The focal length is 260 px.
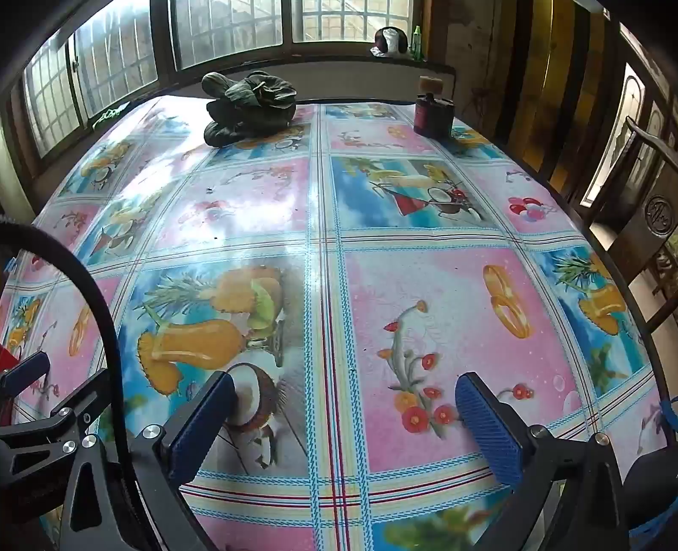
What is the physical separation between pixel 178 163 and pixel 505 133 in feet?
4.543

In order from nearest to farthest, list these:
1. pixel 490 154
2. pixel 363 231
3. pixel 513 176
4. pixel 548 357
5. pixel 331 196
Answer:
pixel 548 357 → pixel 363 231 → pixel 331 196 → pixel 513 176 → pixel 490 154

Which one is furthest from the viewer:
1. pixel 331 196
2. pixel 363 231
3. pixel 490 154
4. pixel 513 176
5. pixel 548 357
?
pixel 490 154

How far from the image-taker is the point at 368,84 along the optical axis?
1.025 m

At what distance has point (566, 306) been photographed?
0.133m

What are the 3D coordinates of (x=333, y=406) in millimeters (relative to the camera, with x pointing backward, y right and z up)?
(-103, -3, -56)

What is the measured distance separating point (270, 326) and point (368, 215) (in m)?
0.107

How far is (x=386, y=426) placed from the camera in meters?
0.096

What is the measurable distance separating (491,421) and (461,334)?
0.194ft

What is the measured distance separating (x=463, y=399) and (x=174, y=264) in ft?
0.632

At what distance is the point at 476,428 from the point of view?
79 mm

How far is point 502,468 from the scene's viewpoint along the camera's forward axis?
2.13 inches

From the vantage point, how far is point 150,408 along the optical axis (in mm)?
96

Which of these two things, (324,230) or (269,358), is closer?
(269,358)

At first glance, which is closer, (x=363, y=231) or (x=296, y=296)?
(x=296, y=296)

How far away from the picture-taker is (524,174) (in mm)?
245

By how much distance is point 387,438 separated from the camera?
0.093 m

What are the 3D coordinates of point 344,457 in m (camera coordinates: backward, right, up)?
(-0.088, 0.002, -0.073)

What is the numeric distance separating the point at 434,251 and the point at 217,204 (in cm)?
17.8

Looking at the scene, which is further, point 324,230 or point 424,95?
point 424,95

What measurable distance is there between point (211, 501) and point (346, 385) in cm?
8.4

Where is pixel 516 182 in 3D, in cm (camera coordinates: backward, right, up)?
(-23.6, 19.9, 11.1)

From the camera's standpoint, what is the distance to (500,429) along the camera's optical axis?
62 millimetres
